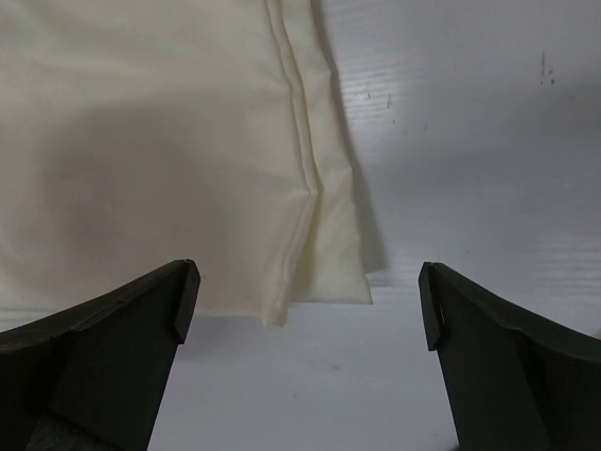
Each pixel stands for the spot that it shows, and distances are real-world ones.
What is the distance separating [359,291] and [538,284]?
95mm

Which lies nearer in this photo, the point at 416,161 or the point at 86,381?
the point at 86,381

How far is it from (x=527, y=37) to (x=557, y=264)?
0.362 ft

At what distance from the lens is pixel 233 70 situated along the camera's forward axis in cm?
23.3

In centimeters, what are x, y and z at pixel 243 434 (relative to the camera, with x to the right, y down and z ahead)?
(-4.7, 17.1, 34.5)

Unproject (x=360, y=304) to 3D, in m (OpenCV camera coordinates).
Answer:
(0.035, 0.045, 0.239)

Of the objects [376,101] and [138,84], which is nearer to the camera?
[376,101]

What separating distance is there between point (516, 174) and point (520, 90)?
3.9 cm

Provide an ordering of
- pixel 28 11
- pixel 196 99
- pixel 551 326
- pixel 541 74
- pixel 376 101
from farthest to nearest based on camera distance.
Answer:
pixel 28 11 > pixel 196 99 > pixel 376 101 > pixel 541 74 > pixel 551 326

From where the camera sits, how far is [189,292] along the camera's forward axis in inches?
5.99

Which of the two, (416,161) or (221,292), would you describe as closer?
(416,161)

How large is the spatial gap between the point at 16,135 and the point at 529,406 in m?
0.368

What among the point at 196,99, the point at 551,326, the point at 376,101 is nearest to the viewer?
the point at 551,326

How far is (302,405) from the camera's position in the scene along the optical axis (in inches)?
12.09

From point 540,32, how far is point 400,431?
0.251 m

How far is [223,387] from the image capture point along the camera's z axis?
1.093 ft

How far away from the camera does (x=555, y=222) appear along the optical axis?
19.6cm

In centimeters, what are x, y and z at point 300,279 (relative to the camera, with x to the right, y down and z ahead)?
(0.0, 3.3, 25.7)

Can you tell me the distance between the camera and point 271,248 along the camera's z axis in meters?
0.262

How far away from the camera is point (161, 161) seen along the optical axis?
275mm

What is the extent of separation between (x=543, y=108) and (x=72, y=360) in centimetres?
20.0

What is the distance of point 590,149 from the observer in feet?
0.589

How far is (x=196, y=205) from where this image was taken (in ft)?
0.904
